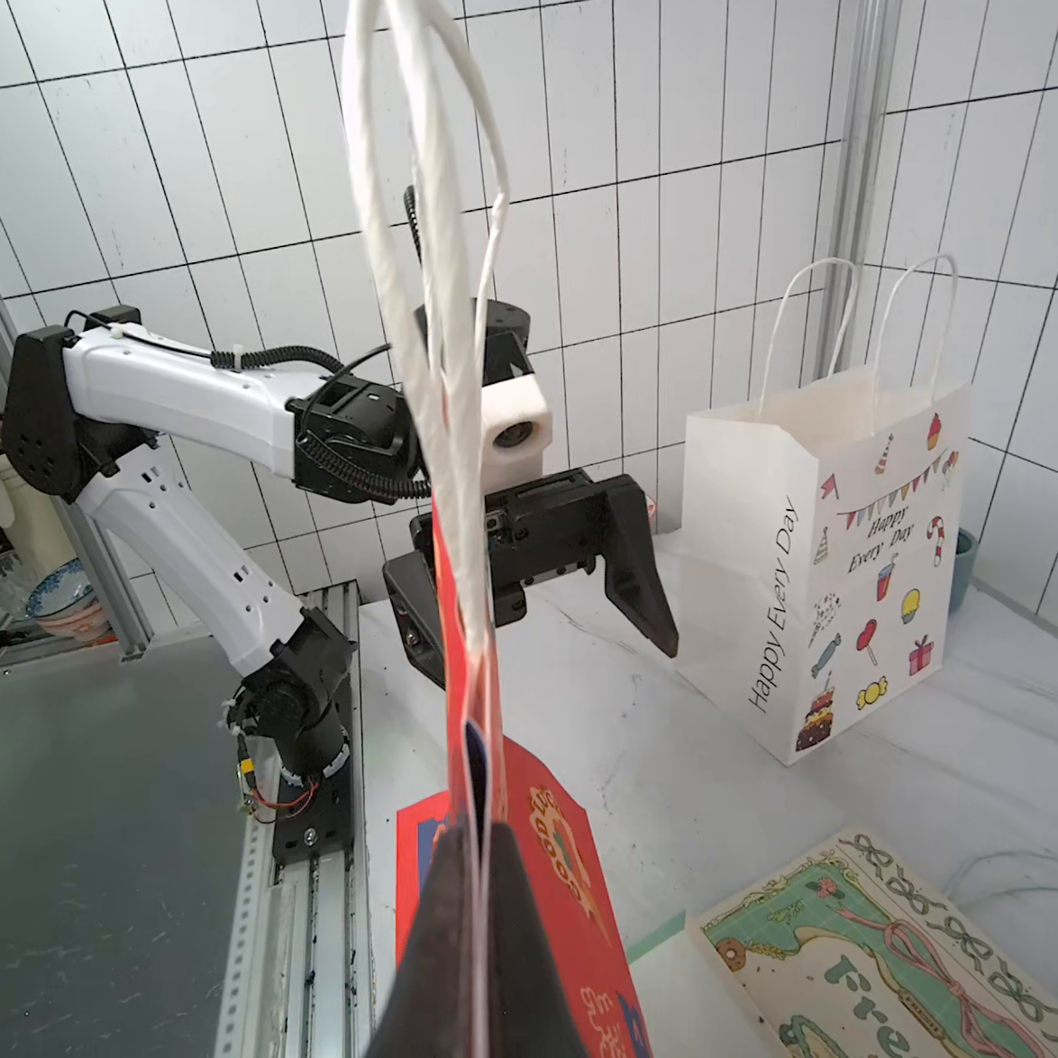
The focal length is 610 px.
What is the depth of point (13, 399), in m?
0.430
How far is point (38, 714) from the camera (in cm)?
72.1
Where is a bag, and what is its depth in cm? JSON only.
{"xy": [824, 469], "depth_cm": 41.4}
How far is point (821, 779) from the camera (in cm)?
50.8
